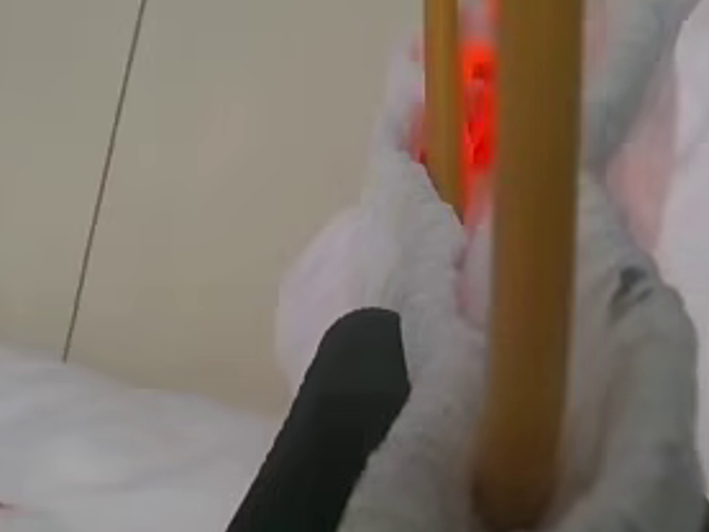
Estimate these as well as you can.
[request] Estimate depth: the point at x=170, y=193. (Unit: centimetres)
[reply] 34 cm
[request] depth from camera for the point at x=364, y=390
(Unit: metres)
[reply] 0.07 m
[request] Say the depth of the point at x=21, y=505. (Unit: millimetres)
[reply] 247 mm
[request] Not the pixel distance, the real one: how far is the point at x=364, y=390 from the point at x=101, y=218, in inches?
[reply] 11 in
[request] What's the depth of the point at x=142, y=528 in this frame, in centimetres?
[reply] 24 cm
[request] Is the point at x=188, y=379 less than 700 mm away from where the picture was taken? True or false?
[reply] true
